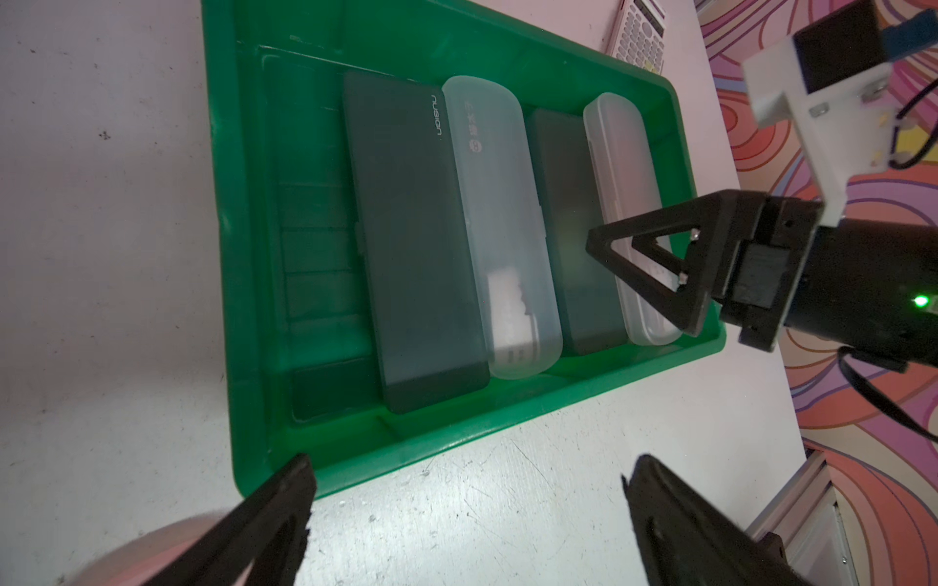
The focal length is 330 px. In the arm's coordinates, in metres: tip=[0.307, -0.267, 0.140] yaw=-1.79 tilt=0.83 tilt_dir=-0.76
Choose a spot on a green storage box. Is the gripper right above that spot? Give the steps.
Green storage box: pixel (281, 47)
Going straight down, the gripper lands at: (393, 429)
Error right in the picture ~ -0.071 m
Error up in the picture ~ 0.211 m
Picture right, in the arm's axes = (cos(yaw), sin(yaw)) = (cos(-1.79), sin(-1.79)) = (-0.217, -0.976)
Picture up, in the arm's axes = (-sin(yaw), cos(yaw)) = (0.976, -0.217)
Move = error right * picture right + error up * picture up = -0.071 * (-0.217, -0.976) + 0.211 * (0.976, -0.217) = (0.221, 0.024) m
Target = tip + move = (0.307, -0.267) + (0.221, 0.024) = (0.528, -0.243) m
Length of the move = sqrt(0.221**2 + 0.024**2) = 0.222 m
Lined up (within 0.02 m)? 0.222 >= 0.02, so no
